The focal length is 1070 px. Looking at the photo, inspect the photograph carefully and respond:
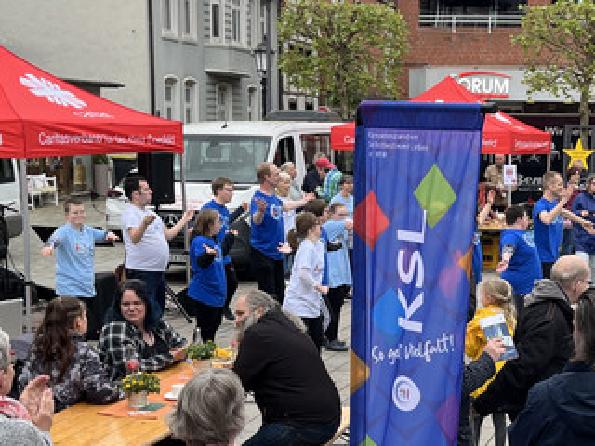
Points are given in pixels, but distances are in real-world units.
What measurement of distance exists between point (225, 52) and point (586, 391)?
110 ft

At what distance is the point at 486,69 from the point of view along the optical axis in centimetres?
3149

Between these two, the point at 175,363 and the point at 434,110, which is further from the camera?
the point at 175,363

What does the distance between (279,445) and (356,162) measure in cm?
269

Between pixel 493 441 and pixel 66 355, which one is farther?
pixel 493 441

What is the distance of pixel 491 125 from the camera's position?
1544 cm

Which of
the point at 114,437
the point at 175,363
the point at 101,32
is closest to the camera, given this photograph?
the point at 114,437

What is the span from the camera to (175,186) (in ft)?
65.4

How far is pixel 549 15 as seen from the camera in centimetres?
2652

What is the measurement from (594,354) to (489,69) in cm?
2890

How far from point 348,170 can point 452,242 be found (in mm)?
19966

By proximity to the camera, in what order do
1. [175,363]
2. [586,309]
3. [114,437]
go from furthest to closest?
[175,363] → [114,437] → [586,309]

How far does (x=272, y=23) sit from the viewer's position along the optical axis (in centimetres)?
4230

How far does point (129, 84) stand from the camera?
103 feet

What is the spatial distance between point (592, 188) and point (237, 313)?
32.6ft

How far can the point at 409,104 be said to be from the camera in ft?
13.0

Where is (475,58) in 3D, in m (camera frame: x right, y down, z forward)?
(5.32, -4.91, 31.99)

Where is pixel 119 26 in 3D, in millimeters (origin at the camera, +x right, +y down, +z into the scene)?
(-4776, -5368, 31393)

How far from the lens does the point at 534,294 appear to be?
5895mm

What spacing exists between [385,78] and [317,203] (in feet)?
61.4

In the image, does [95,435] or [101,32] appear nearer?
[95,435]

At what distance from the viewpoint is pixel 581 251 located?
14316 mm

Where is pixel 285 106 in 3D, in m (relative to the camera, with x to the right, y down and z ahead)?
(-0.42, -5.17, 49.33)
